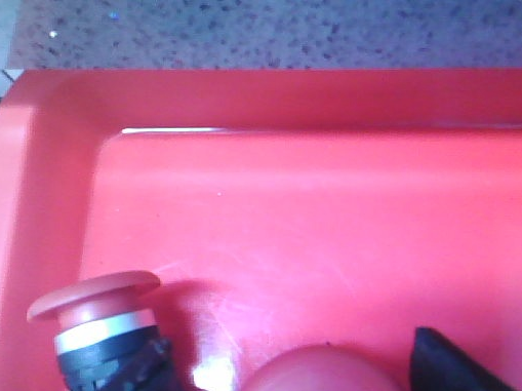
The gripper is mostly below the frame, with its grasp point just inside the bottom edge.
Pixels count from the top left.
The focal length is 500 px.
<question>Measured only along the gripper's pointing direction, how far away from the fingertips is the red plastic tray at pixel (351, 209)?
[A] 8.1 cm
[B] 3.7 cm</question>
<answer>[A] 8.1 cm</answer>
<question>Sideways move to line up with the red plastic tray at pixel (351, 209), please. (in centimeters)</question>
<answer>right: 2.0 cm</answer>
